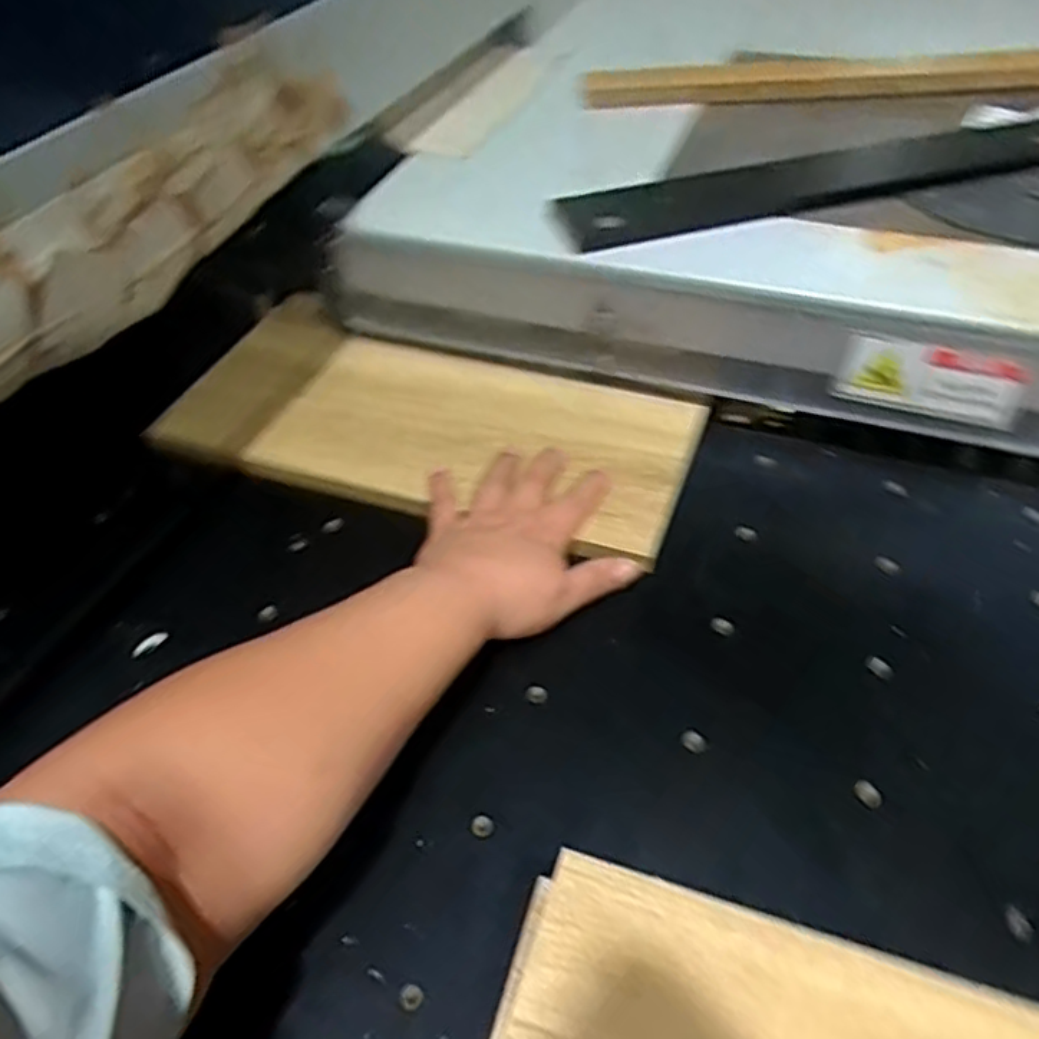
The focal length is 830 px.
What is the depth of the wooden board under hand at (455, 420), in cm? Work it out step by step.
Edges: (212, 367), (676, 495)
Physical span ≈ 34.2 cm
Span in the image = √((676 - 212)² + (495 - 367)²) = 481 px
Distance from the camera = focal length × physical span / span in the image = 830 × 34.2 / 481 = 59.0 cm
